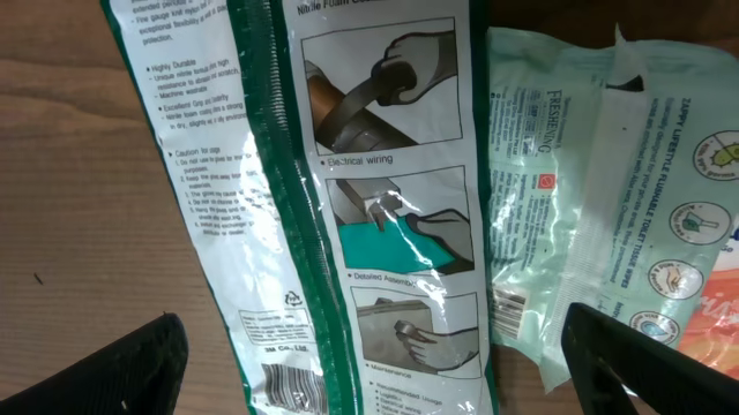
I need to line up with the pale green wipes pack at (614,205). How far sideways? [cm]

My estimate is 8 cm to the right.

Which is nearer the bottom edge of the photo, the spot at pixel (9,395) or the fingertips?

The spot at pixel (9,395) is nearer the bottom of the photo than the fingertips.

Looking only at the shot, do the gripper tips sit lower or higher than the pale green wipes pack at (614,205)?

The gripper tips are lower in the shot.

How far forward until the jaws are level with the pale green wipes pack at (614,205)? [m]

Roughly 0.03 m.

